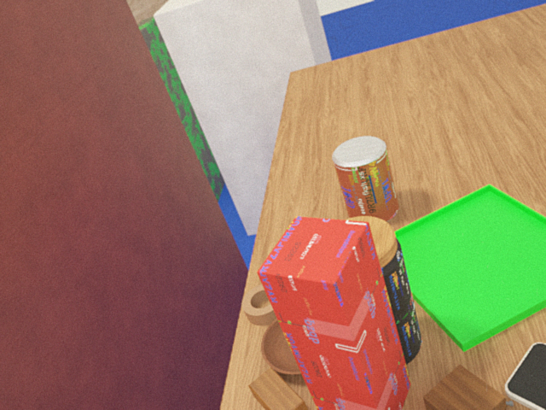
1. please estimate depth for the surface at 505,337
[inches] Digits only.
20.3
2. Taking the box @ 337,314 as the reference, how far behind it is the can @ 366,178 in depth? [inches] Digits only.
11.8
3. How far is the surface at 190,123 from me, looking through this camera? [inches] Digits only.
93.9
